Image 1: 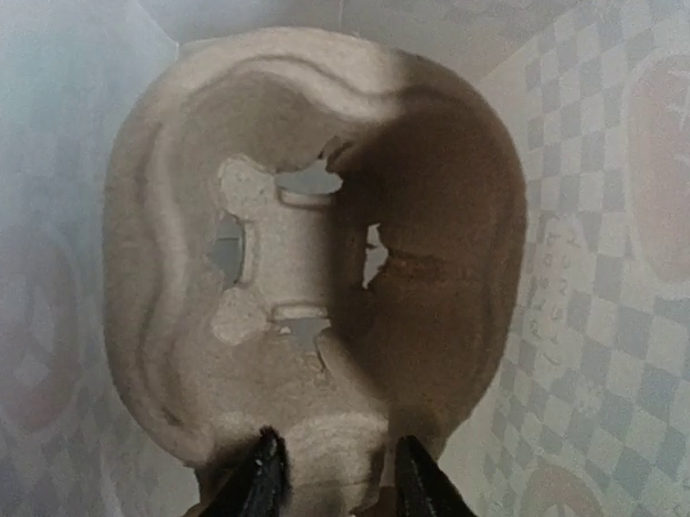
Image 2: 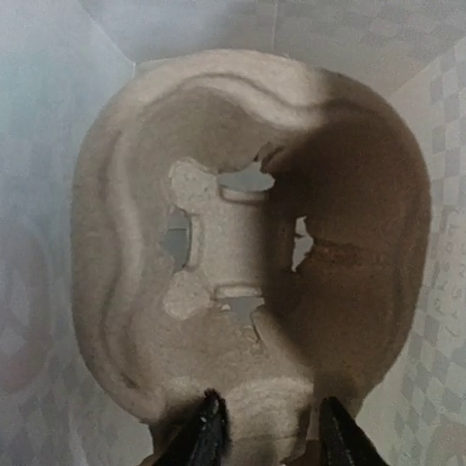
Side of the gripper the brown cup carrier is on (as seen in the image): left
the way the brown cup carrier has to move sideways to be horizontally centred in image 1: right.
